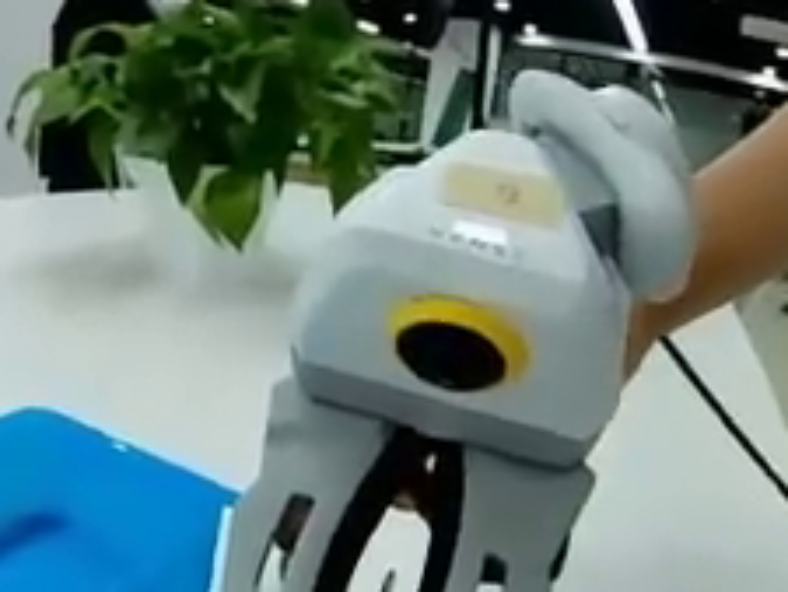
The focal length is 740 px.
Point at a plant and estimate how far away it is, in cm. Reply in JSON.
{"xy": [225, 89], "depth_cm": 62.1}
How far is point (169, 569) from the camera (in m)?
0.217
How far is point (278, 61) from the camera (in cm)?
65.4
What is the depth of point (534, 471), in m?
0.173
